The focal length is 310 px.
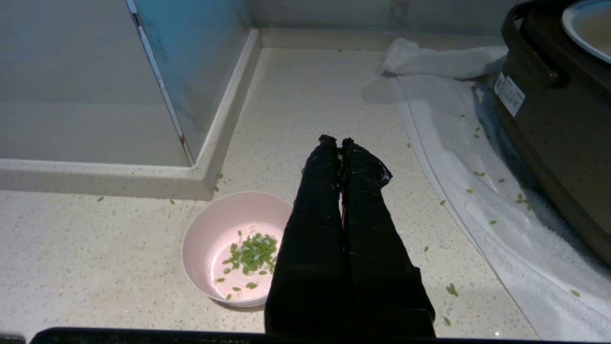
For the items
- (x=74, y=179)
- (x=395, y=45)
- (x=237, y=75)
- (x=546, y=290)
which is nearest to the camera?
(x=546, y=290)

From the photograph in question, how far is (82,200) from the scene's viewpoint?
1.245ft

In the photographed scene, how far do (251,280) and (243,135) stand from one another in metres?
0.229

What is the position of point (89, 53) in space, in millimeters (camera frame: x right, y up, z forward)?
(-189, 106, 265)

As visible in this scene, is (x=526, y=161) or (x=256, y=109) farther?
(x=256, y=109)

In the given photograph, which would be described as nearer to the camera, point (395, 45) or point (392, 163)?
point (392, 163)

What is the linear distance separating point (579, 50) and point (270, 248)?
0.365 m

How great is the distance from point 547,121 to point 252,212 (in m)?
0.333

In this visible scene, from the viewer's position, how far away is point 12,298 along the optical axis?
301 millimetres

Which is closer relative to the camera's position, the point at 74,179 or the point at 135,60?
the point at 135,60

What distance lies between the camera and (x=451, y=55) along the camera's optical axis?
0.575 meters

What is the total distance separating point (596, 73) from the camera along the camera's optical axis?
0.283 m

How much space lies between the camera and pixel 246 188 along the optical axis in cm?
39.5

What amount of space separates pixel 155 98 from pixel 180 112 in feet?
0.099

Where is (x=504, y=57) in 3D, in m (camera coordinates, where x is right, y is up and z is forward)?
(0.342, 0.210, 0.544)

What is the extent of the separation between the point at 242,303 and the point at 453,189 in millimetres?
288

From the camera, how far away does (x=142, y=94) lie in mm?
292

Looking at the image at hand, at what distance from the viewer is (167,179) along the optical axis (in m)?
0.359

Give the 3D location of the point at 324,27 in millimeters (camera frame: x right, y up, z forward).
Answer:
(32, 302, 628)

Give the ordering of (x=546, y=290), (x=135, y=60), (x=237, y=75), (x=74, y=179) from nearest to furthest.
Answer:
(x=135, y=60) → (x=546, y=290) → (x=74, y=179) → (x=237, y=75)

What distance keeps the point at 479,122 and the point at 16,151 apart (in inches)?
24.32

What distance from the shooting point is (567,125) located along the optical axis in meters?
0.309

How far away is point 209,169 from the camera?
0.376m
